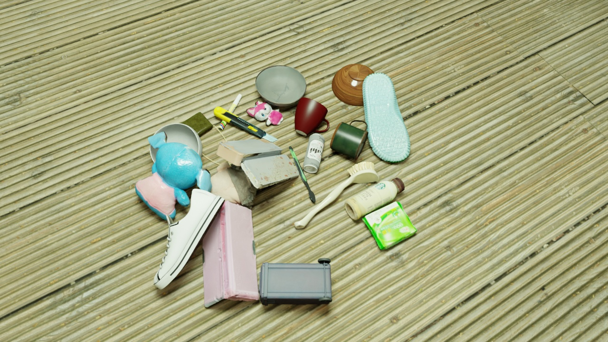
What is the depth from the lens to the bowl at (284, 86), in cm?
128.2
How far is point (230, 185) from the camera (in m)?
1.071
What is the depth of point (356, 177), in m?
1.099
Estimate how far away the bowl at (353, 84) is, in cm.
131.0
